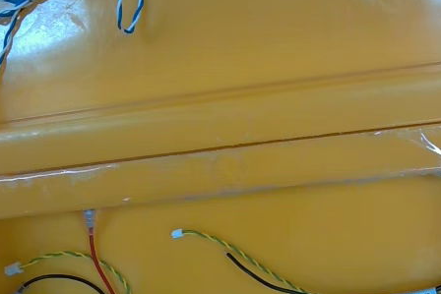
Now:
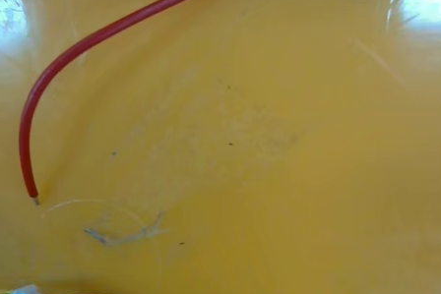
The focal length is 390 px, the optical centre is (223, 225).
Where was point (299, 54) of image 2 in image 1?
out of view
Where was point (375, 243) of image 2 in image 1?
out of view
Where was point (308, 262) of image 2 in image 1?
out of view
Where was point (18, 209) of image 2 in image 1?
out of view
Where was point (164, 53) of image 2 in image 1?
out of view
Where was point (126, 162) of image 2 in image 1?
out of view
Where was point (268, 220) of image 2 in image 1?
out of view
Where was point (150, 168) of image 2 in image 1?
out of view
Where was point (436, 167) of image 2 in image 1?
out of view
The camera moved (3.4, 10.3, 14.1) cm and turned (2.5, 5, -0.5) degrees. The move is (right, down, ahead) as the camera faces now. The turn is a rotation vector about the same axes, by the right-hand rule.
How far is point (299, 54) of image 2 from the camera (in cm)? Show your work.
In image 1: out of view, so can't triangulate
Depth ≈ 8.0 cm
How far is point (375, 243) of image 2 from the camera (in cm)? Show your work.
In image 1: out of view, so can't triangulate
Depth ≈ 9.1 cm
